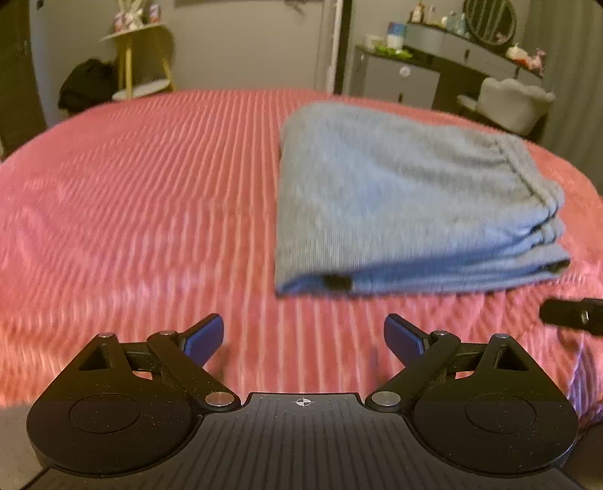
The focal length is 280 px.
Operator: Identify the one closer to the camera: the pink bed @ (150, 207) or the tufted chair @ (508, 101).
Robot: The pink bed.
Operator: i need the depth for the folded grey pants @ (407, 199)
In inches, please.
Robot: Approx. 8.7 in.
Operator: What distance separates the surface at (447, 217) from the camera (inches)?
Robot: Approx. 8.1 in.
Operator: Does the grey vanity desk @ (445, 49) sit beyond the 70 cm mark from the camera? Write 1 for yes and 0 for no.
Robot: 1
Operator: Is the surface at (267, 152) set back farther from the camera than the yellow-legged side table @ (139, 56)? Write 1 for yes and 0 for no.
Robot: 0
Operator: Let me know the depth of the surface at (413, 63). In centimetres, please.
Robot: Approx. 110.4 cm.
